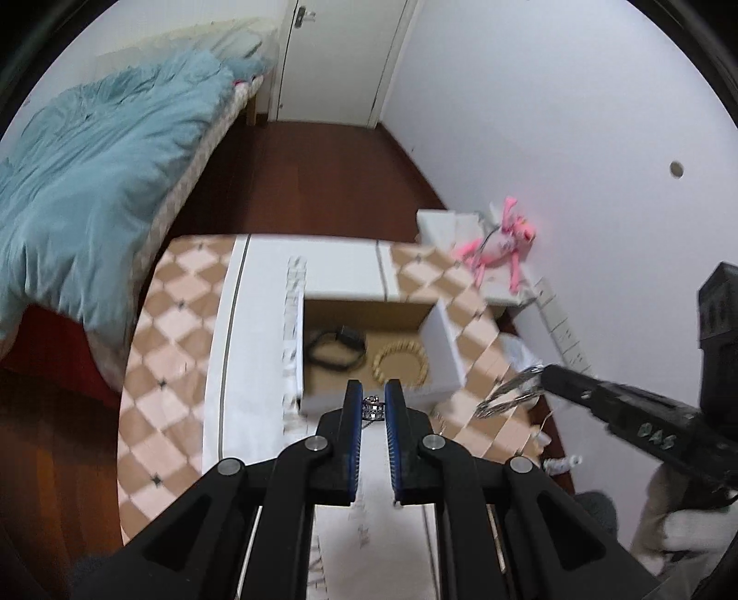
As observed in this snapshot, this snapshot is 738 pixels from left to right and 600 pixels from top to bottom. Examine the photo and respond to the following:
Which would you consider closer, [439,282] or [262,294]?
[262,294]

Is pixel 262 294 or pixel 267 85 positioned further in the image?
pixel 267 85

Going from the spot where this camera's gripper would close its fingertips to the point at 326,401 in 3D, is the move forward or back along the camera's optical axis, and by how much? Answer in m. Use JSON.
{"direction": "forward", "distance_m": 0.137}

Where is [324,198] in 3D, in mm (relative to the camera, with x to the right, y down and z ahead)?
(-232, -573, 1316)

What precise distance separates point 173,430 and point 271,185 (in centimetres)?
134.1

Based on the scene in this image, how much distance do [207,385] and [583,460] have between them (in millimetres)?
1050

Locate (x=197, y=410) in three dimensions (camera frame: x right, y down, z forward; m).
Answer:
(-0.203, 0.113, 0.273)

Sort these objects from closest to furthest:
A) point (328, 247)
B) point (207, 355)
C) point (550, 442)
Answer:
point (207, 355) → point (328, 247) → point (550, 442)

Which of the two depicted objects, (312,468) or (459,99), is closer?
(312,468)

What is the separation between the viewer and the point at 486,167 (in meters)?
1.036

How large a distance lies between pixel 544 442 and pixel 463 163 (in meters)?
1.238

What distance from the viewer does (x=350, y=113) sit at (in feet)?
6.432

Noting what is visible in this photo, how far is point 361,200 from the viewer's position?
4.523ft

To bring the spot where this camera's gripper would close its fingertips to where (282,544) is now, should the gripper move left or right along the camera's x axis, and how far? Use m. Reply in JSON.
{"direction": "left", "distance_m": 0.017}

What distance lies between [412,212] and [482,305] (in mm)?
1079

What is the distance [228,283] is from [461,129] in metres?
1.329

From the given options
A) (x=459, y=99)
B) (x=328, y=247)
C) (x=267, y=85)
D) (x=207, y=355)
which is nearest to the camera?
(x=207, y=355)

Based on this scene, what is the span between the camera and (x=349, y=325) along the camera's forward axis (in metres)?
0.378

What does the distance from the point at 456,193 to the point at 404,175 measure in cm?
54.4

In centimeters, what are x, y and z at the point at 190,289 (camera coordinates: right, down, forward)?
(-26.8, -3.6, 35.8)

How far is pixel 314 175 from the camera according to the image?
1.422 meters

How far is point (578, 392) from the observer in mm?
134

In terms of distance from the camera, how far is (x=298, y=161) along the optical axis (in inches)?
58.57

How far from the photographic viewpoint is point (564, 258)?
0.755m

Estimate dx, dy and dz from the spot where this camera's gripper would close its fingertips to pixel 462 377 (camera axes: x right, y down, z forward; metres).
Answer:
(0.105, 0.038, 0.176)

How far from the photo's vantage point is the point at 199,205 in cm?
109.4

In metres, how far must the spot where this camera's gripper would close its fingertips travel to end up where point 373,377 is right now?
0.231
